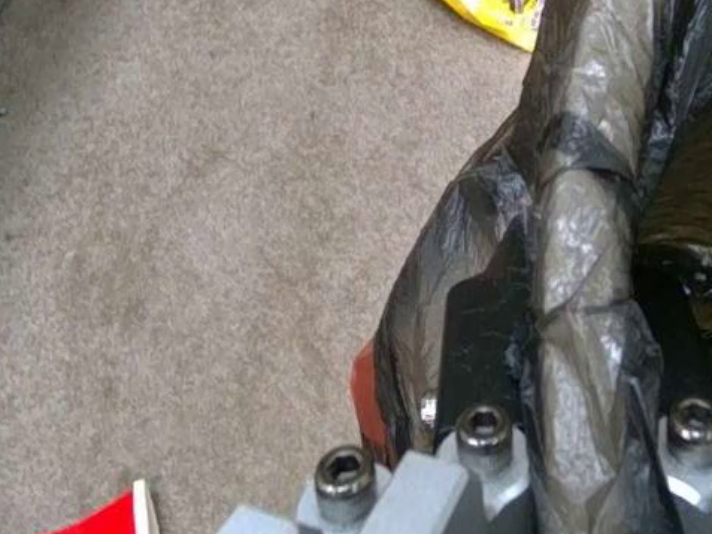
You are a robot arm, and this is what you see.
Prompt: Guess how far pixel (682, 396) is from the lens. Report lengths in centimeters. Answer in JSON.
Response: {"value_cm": 10.5}

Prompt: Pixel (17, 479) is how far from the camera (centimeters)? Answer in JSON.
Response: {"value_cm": 49.9}

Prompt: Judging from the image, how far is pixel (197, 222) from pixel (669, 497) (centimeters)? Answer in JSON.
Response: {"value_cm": 51.8}

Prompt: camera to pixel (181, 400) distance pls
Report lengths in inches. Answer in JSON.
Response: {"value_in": 20.2}

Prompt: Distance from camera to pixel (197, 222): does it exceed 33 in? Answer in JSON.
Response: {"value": false}

